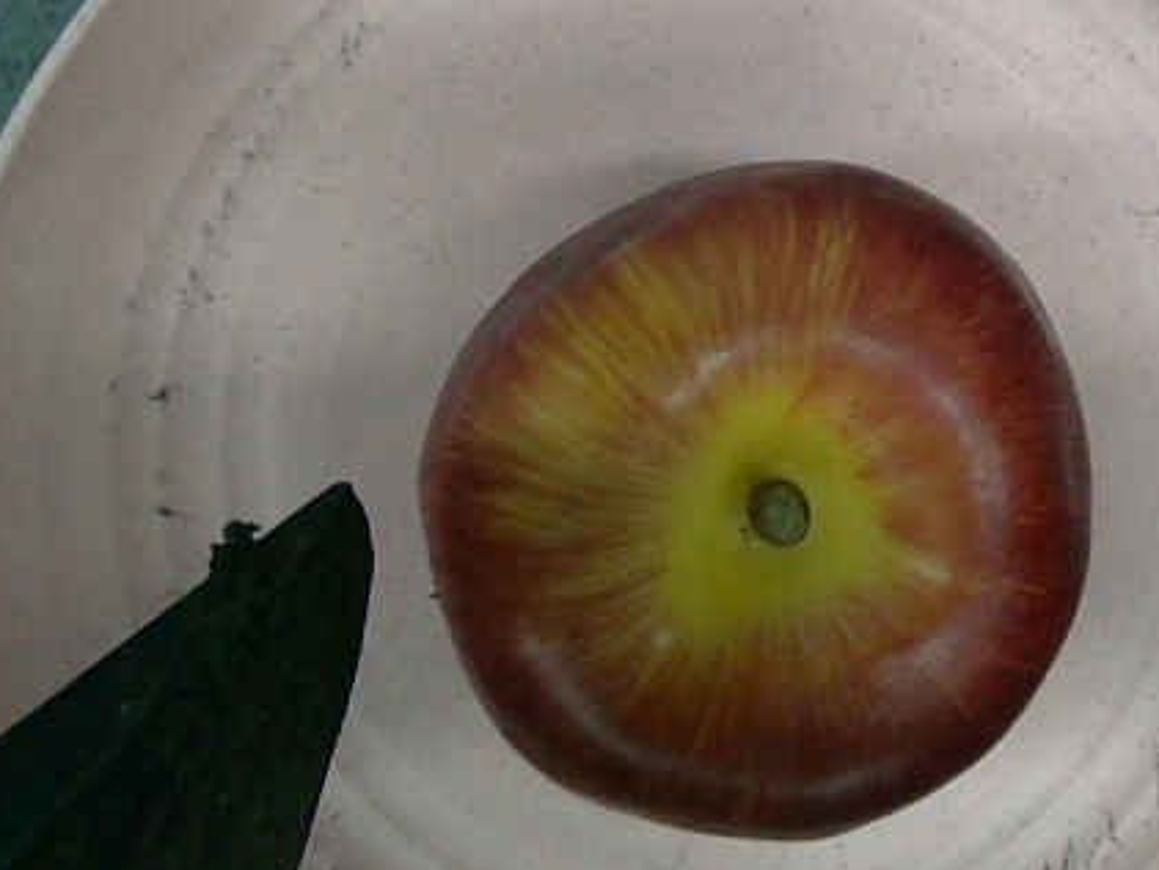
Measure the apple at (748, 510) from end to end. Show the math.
Real size ≈ 7.0 cm
Opposite edges: (443, 612), (1078, 400)
Size in pixels = √((1078 − 443)² + (612 − 400)²) = 669 px
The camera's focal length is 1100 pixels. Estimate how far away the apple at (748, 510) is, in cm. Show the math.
Depth = focal length × real size / size in pixels = 1100 × 7.0 / 669 = 11.5 cm
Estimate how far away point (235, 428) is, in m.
0.171
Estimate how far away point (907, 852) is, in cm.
17.3
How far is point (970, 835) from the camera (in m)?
0.174
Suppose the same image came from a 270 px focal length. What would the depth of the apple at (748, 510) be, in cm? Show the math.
Depth = focal length × real size / size in pixels = 270 × 7.0 / 669 = 2.8 cm
